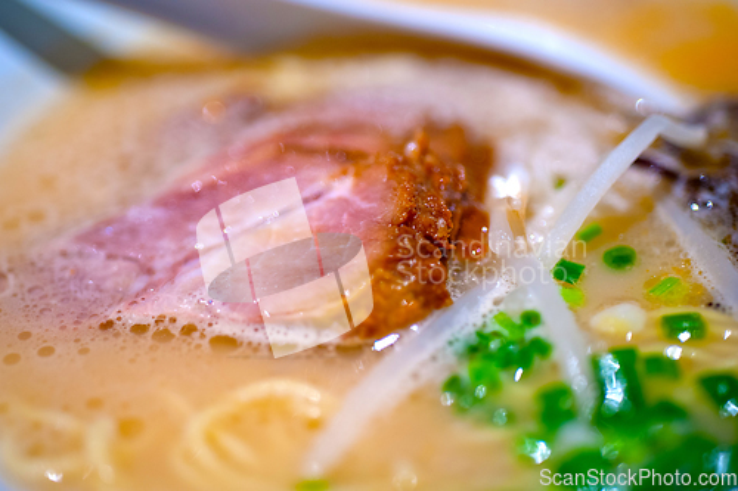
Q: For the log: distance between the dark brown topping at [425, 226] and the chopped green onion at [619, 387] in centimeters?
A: 3.6 cm
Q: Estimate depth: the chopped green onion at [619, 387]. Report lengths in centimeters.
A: 9.1 cm
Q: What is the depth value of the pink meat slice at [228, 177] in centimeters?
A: 11.4 cm
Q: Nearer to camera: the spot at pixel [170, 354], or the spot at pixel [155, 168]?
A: the spot at pixel [170, 354]
